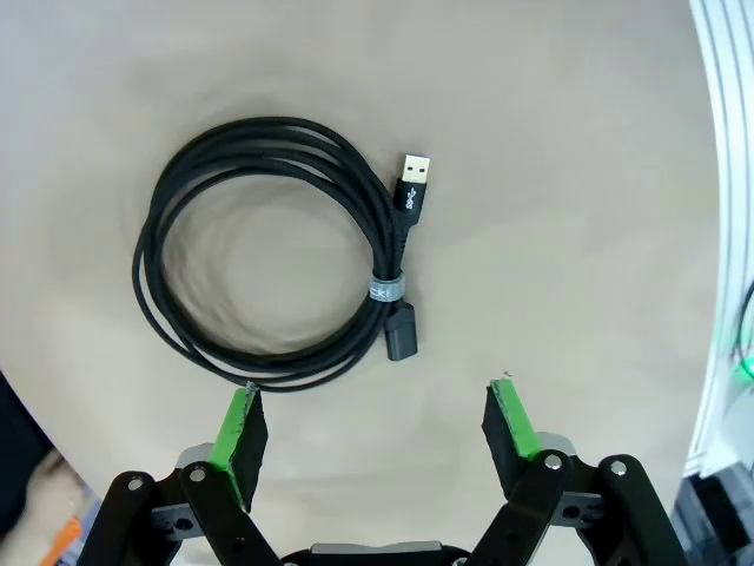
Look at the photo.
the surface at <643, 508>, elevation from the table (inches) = 6.2
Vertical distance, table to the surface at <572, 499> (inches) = 5.8
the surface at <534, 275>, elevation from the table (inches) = 0.0
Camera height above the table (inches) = 8.2
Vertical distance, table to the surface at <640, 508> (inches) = 6.2
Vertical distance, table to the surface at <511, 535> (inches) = 6.4
